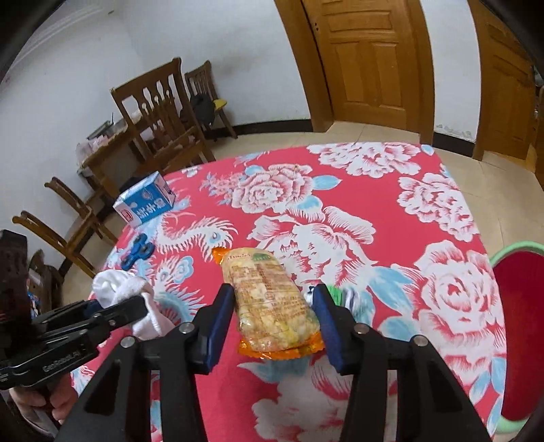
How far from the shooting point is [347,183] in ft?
0.799

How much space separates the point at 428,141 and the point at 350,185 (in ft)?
4.776

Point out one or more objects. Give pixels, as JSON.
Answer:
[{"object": "clear snack packet", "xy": [268, 295]}]

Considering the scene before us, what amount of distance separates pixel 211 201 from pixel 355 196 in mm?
206

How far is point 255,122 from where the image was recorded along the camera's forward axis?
6.023 ft

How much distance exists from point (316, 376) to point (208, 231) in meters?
0.209

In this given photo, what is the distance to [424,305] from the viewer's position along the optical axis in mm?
127

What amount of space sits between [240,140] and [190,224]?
1.932 meters

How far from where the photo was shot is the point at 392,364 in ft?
0.203

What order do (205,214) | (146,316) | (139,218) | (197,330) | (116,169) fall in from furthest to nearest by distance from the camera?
(116,169), (139,218), (205,214), (146,316), (197,330)

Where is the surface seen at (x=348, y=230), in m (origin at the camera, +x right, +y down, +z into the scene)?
(0.076, -0.006, 0.199)

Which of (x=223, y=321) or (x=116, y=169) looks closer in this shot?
(x=223, y=321)

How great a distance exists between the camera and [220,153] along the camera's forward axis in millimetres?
1869

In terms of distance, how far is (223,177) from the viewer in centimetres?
34.5

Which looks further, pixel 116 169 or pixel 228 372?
pixel 116 169

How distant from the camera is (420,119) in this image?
106.0 cm

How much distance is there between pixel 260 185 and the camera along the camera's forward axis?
293 mm

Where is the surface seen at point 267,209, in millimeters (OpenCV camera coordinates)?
(-6, -33, 254)
